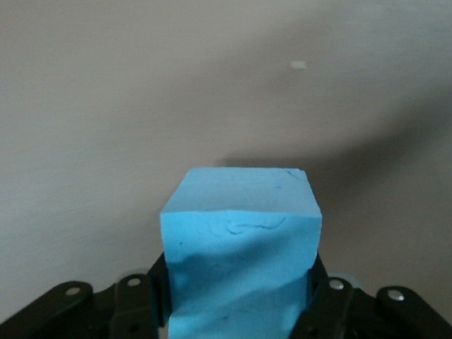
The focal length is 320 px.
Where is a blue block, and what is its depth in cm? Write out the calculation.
Location: (241, 228)
Endpoints: (164, 253), (316, 253)
Apparent size = 316 - 164 = 152 px
Actual size ~ 5.7 cm
Depth = focal length * actual size / apparent size = 320 * 5.7 / 152 = 12.0 cm
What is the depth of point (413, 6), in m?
0.209
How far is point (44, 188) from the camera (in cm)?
18.9
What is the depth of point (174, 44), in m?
0.195
